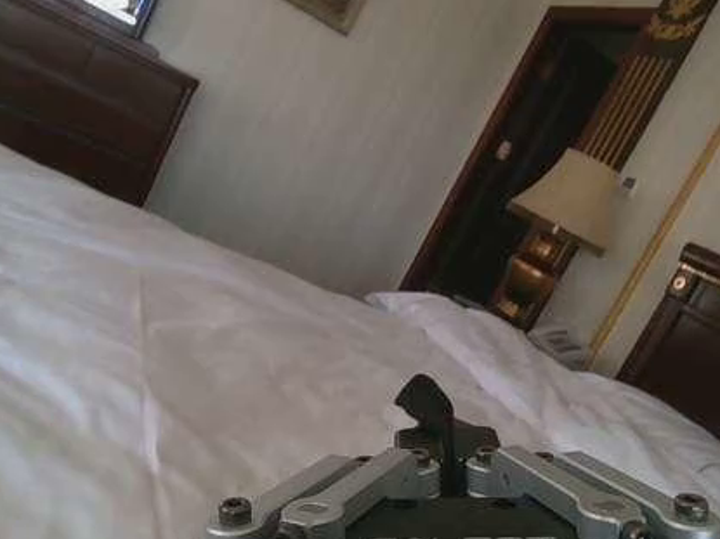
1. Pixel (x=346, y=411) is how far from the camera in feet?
3.2 feet
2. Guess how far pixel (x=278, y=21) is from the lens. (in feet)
10.9 feet
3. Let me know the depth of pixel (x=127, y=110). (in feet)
9.1 feet
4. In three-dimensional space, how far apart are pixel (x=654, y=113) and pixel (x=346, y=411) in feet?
7.7 feet
